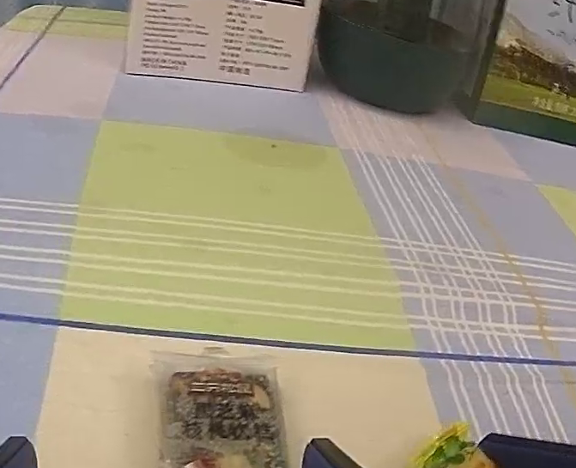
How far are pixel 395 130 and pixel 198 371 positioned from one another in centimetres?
29.9

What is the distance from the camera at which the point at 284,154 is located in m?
0.388

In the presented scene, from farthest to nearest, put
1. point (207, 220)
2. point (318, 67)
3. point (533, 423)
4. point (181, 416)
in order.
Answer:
point (318, 67) → point (207, 220) → point (533, 423) → point (181, 416)

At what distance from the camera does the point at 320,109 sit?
1.504 ft

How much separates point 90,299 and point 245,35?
10.49 inches

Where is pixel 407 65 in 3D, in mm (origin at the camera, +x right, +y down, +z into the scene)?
(91, -125, 465)

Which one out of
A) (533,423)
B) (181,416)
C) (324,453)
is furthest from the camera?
(533,423)

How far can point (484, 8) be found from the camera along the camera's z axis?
0.477 metres

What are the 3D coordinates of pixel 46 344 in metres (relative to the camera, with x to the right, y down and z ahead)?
(-0.090, 0.041, 0.226)

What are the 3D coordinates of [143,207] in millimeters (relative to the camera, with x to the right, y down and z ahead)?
(-71, -14, 311)

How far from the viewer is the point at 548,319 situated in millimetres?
309

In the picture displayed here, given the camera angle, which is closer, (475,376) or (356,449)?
(356,449)

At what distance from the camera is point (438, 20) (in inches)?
19.04

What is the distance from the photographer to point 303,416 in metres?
0.227

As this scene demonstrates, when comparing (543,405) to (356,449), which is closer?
(356,449)

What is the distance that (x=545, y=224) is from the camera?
15.35 inches

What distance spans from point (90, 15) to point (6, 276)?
1.268 feet

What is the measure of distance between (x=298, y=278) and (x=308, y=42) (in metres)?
0.235

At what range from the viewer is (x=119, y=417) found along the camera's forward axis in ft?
0.681

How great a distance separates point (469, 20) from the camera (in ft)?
1.592

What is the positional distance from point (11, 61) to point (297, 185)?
0.246 metres

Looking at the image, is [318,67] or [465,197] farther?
[318,67]

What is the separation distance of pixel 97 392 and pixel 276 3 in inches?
12.71
